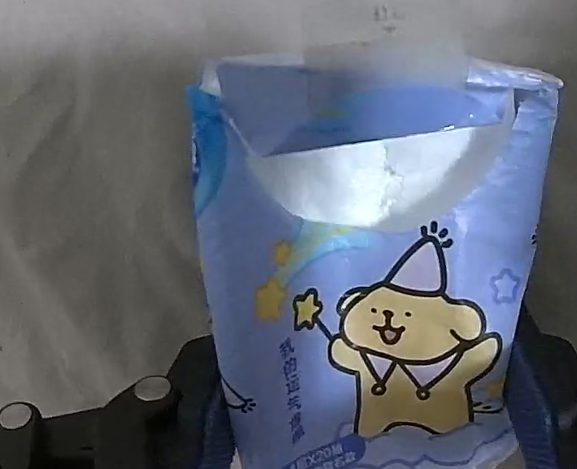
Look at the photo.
What distance is point x=406, y=281 from the camera at? -> ~73 millimetres
Estimate how far from the lens point x=576, y=446 is. -> ~62 millimetres
What is the distance between point x=511, y=368 and point x=406, y=281, measured point to point? -> ~29 millimetres
Now find how far point x=113, y=420 is from point x=475, y=354. -> ~60 millimetres
What's the distance to point x=511, y=368 from the camera position? -> ~81 millimetres
Could you tell me how far apart point x=391, y=327 and point x=576, y=446 really are? -> ~36 millimetres
